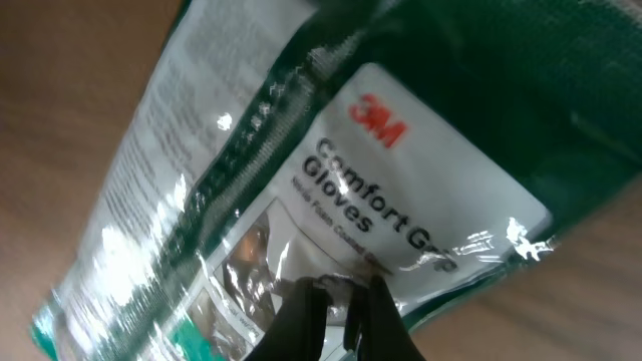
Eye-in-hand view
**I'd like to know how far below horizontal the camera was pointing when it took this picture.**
63°

